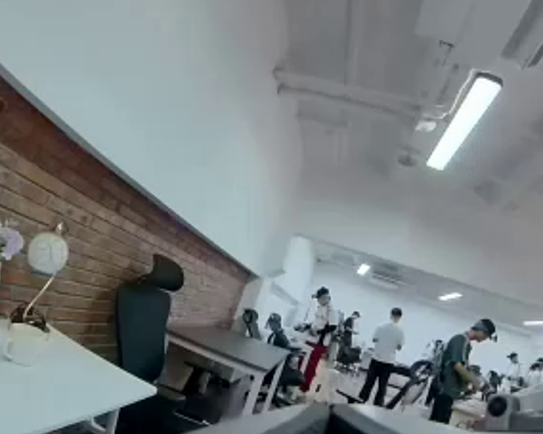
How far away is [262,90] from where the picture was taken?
2163mm

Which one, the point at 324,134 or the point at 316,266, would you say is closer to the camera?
the point at 324,134

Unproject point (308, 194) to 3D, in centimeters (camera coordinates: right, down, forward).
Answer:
(49.6, -31.8, 390.5)

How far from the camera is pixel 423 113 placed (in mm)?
1981

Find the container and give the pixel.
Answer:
[27, 341]

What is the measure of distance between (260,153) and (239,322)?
1.970 metres

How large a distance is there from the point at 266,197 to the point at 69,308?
2.066m

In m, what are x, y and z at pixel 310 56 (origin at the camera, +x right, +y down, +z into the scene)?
(0.303, -1.438, 2.446)

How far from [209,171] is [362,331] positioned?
3.963 meters

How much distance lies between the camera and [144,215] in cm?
156.0

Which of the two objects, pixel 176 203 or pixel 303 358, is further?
pixel 303 358

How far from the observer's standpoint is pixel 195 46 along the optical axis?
132.3cm

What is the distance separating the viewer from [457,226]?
10.998 feet

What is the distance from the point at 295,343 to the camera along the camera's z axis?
3470mm

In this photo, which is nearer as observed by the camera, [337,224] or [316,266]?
[337,224]

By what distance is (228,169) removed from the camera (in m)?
2.034

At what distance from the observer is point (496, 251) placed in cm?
313.0

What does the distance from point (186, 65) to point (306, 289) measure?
4144 millimetres
